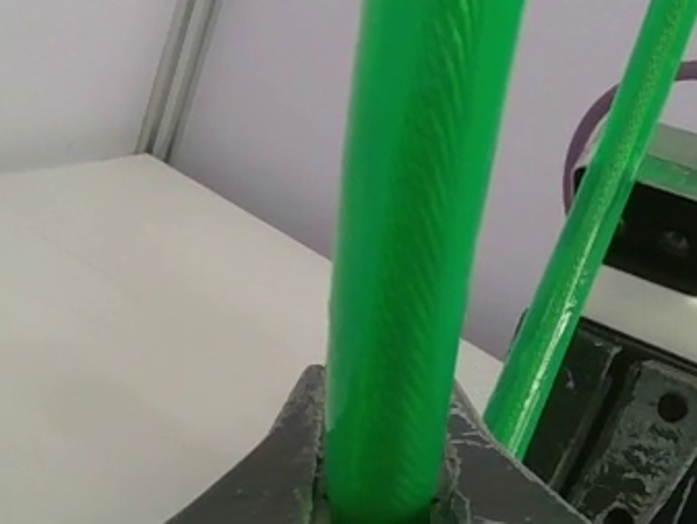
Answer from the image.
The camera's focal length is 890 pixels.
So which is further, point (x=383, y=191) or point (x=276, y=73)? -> Point (x=276, y=73)
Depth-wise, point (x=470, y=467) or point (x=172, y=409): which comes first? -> Point (x=470, y=467)
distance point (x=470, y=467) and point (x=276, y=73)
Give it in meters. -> 0.802 m
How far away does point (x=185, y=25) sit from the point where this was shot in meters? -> 0.876 m
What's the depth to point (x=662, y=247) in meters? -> 0.228 m
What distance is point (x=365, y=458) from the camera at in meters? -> 0.087 m
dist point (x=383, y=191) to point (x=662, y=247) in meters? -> 0.173 m
